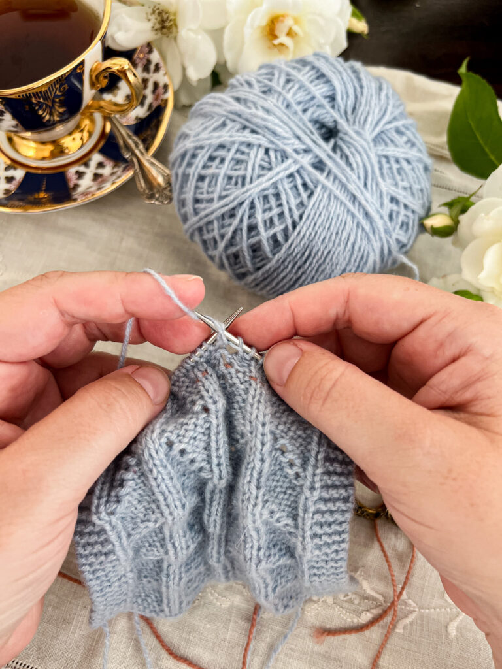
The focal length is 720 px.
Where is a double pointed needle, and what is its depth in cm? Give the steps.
Location: (228, 334)
Edges: (196, 311), (261, 357)
Size in pixels = √((261 − 196)² + (357 − 311)²) = 80 px
Real size ≈ 2.6 cm
Depth = focal length × real size / size in pixels = 720 × 2.6 / 80 = 23.4 cm
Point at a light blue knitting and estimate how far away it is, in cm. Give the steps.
Location: (217, 500)
Edges: (83, 575), (328, 440)
Size in pixels = √((328 − 83)² + (575 − 440)²) = 280 px
Real size ≈ 9.3 cm
Depth = focal length × real size / size in pixels = 720 × 9.3 / 280 = 23.9 cm
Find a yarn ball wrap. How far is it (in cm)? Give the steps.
Location: (301, 174)
Edges: (174, 188), (427, 160)
Size in pixels = √((427 − 174)² + (188 − 160)²) = 255 px
Real size ≈ 9.5 cm
Depth = focal length × real size / size in pixels = 720 × 9.5 / 255 = 26.8 cm
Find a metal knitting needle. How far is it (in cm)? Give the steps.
Location: (230, 337)
Edges: (195, 312), (261, 358)
Size in pixels = √((261 − 195)² + (358 − 312)²) = 80 px
Real size ≈ 2.7 cm
Depth = focal length × real size / size in pixels = 720 × 2.7 / 80 = 24.3 cm
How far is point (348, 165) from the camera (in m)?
0.26
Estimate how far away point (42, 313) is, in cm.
23.8
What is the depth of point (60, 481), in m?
0.21
